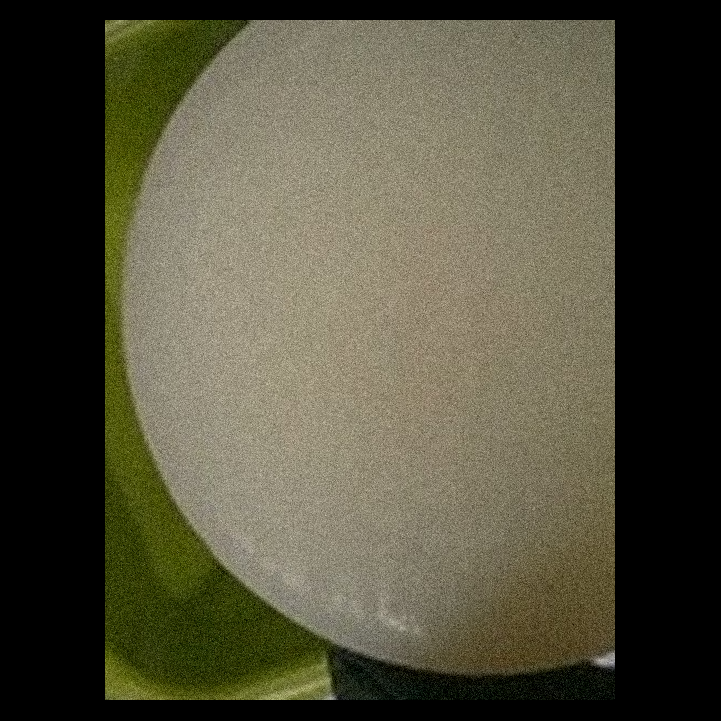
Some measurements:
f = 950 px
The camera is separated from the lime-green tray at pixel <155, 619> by 5.2 inches.
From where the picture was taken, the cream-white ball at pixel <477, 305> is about 3.0 inches away.
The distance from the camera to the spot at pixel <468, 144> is 3.1 inches.
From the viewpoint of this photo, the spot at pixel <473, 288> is 3.0 inches away.
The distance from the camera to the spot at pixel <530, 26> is 3.1 inches.
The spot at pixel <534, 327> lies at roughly 3.0 inches from the camera.
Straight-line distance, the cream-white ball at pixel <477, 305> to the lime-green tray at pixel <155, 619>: 3.1 inches.
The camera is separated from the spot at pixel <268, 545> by 3.1 inches.
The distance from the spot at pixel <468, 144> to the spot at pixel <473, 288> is 0.5 inches.
